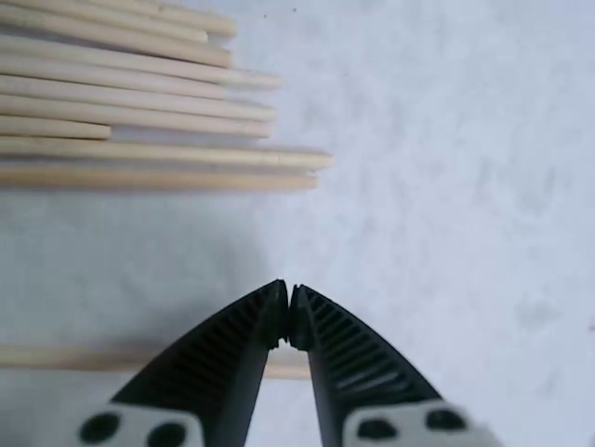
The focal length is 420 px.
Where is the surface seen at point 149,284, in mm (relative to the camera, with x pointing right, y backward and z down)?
(-49, -131, 19)

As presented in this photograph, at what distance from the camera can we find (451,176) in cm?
16.9

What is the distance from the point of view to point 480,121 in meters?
0.175

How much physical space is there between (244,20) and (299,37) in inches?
0.78

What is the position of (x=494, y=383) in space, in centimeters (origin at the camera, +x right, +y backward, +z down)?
(7.6, -17.2, 6.5)

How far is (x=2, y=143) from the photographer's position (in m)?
0.115

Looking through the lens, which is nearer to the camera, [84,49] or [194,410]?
[194,410]

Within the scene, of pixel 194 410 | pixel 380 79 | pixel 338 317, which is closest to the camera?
pixel 194 410

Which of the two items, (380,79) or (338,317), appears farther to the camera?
(380,79)

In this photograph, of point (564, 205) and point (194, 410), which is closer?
point (194, 410)

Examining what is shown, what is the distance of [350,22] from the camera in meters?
0.157

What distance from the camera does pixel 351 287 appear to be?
15.3cm

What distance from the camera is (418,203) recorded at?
164 mm

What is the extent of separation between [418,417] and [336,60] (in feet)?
0.403

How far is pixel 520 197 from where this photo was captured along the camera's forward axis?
18.0 centimetres

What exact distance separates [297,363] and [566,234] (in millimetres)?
134

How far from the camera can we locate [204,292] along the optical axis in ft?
0.447

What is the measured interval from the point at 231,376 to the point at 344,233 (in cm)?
7.5

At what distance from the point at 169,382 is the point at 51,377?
2.27 inches

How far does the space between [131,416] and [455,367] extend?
0.130 m

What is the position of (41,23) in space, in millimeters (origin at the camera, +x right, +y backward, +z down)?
(-77, -121, -58)

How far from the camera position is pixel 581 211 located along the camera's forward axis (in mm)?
191

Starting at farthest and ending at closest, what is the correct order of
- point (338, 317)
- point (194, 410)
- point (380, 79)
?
1. point (380, 79)
2. point (338, 317)
3. point (194, 410)
